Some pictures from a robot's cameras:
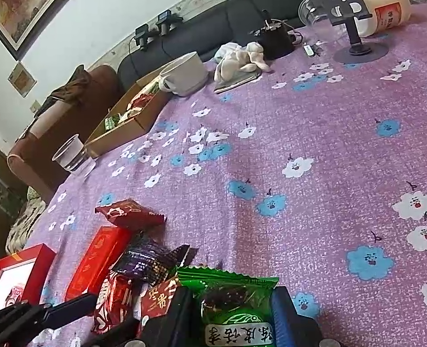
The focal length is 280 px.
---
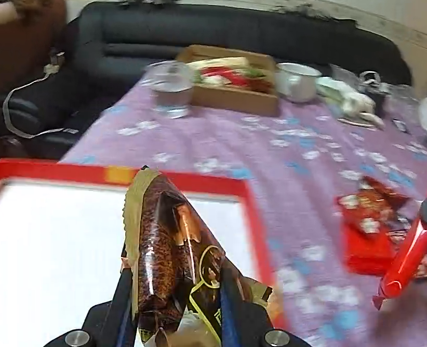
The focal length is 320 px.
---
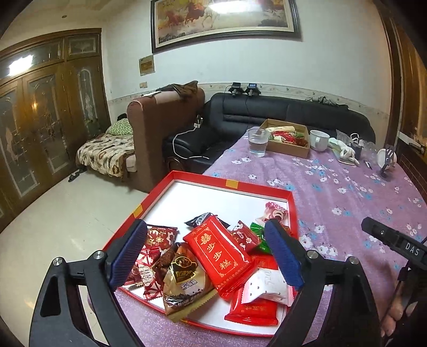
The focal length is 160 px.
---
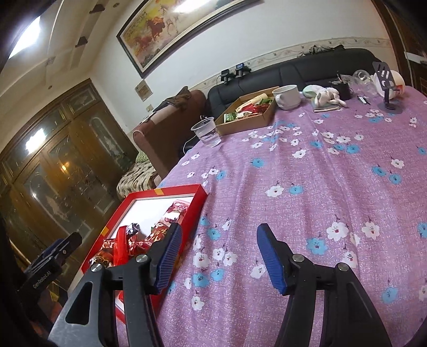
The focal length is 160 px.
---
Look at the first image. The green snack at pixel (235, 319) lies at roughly 9.6 cm from the camera.
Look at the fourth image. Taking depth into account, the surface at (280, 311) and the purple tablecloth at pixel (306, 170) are 20.0 cm apart.
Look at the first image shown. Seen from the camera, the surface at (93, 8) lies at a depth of 158.0 cm.
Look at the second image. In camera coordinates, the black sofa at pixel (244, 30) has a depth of 147.6 cm.
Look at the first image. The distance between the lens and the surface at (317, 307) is 13.1 cm.
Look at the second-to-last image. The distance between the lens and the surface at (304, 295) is 4.2 cm.
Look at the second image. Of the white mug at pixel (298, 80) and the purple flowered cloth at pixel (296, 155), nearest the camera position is the purple flowered cloth.
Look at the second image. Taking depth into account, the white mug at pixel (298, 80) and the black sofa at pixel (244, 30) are 103.1 cm apart.
